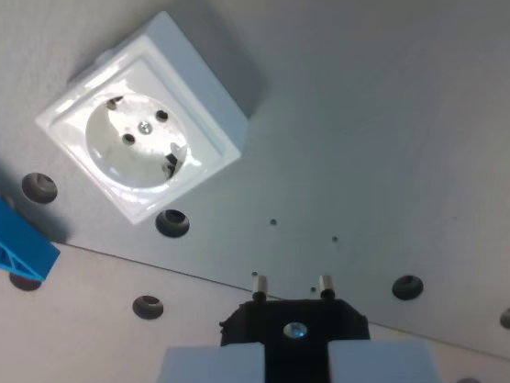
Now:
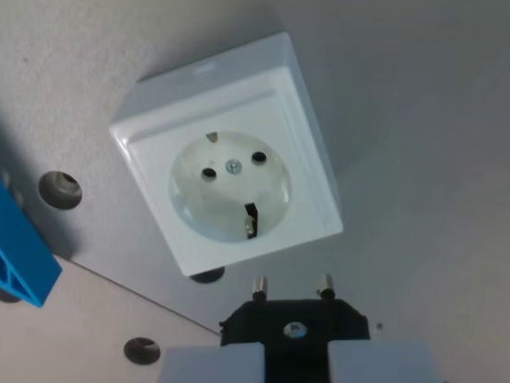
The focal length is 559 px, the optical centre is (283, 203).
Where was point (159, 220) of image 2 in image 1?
[95, 183]
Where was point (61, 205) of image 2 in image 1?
[45, 200]
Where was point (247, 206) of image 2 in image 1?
[167, 157]
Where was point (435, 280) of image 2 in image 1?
[365, 187]
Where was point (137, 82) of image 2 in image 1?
[66, 83]
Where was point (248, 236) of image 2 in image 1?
[166, 178]
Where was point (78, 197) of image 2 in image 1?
[56, 190]
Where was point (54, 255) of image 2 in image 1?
[51, 242]
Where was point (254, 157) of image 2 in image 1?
[158, 116]
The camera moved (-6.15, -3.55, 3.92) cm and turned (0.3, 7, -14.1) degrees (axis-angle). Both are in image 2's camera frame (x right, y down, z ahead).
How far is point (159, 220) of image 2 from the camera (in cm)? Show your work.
In image 1: (95, 183)
Lens distortion: small
Corrected for the turn = (95, 183) rotated by (-0.3, -7, 14.1) degrees = (27, 129)
Disparity in x = 27 - 159 = -132 px
Pixels from centre = 27 - 283 = -256 px
Depth = (focal length · move right - pixels from centre · move ahead) / disparity = (559 · (-6.15) - (-256) · 3.92) / (-132) = (-3437.85 - (-1003.52)) / (-132) = -2434.33 / (-132) = 18.4 cm
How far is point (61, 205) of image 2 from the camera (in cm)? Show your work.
In image 1: (45, 200)
Lens distortion: small
Corrected for the turn = (45, 200) rotated by (-0.3, -7, 14.1) degrees = (-32, 133)
Disparity in x = -32 - 61 = -93 px
Pixels from centre = -32 - 283 = -315 px
Depth = (focal length · move right - pixels from centre · move ahead) / disparity = (559 · (-6.15) - (-315) · 3.92) / (-93) = (-3437.85 - (-1234.8)) / (-93) = -2203.05 / (-93) = 23.7 cm
